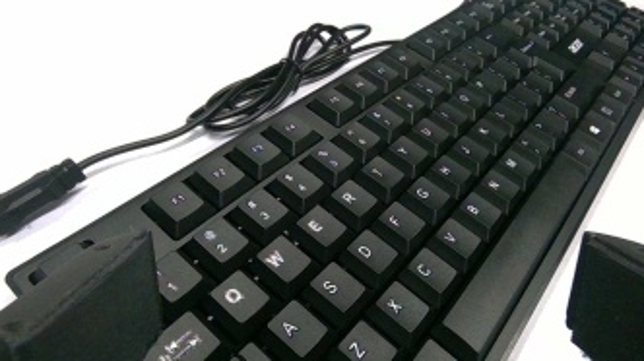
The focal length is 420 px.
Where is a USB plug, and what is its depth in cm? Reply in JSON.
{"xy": [18, 204], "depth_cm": 14.8}
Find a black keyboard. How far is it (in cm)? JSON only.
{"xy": [363, 231], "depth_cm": 15.6}
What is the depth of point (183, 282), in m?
0.127
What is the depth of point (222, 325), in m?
0.125
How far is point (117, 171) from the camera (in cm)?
17.7
